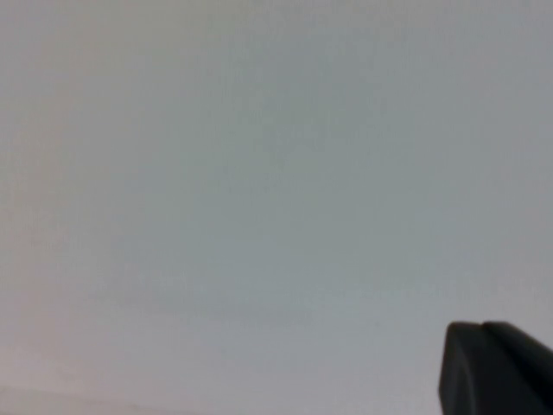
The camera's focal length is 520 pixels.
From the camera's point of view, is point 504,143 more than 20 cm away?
yes

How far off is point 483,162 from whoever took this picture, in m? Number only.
0.416

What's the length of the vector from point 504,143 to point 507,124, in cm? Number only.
1.5

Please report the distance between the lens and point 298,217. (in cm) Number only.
46.6

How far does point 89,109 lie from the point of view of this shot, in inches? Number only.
17.7

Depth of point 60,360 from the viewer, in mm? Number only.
556

